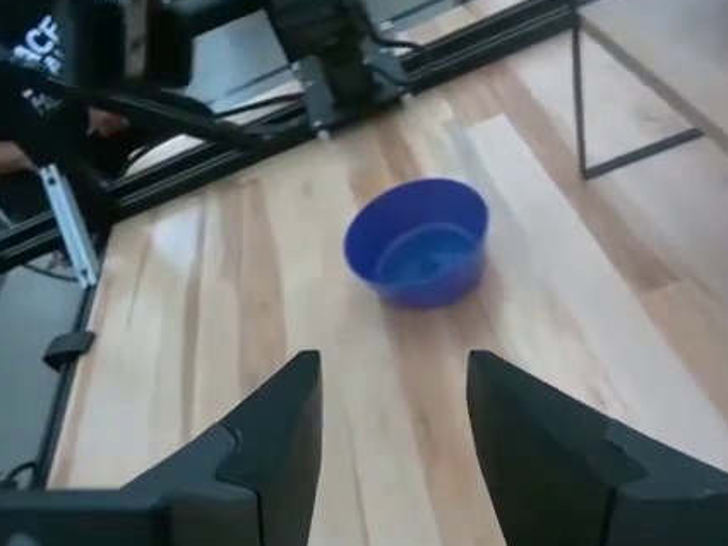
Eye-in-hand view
depth from camera for point (475, 21)
Report lengths in millimeters. Answer in a sentence.
Answer:
It's 686 millimetres away.
depth from camera for point (190, 74)
Report lengths in millimeters. Answer in a sentence.
Answer:
It's 277 millimetres away.
depth from camera for point (110, 266)
Report lengths in millimeters. Answer in a sentence.
Answer:
It's 656 millimetres away.
depth from camera for point (442, 24)
Report lengths in millimeters. Answer in a sentence.
Answer:
It's 740 millimetres away.
depth from camera for point (163, 237)
Report lengths in millimeters. Answer in a sentence.
Answer:
It's 657 millimetres away.
depth from camera for point (658, 312)
Report lengths in millimeters. Answer in a sentence.
Answer:
It's 377 millimetres away.
What's the depth of point (410, 115) in this frame, in millimeters? Tell me briefly.
Answer:
About 641 millimetres.
Give an estimate of the distance between point (442, 24) and point (190, 74). Report lengths in millimeters. Tell me briefly.
Answer:
~551 millimetres
